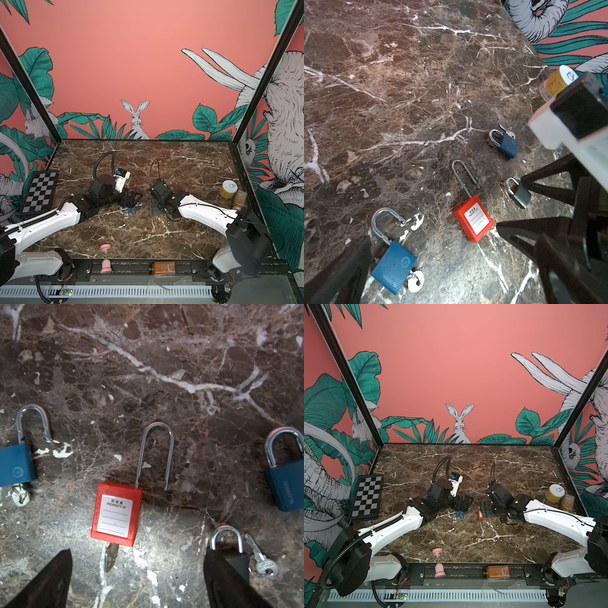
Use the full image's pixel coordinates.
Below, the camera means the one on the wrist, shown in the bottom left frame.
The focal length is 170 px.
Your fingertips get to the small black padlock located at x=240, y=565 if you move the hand 9 cm right, 5 cm down and 3 cm forward.
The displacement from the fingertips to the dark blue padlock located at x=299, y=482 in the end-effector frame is 13 cm right, 1 cm up and 5 cm forward.
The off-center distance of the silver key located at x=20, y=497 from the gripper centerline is 11 cm left.
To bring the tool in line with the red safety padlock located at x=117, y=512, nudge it left.
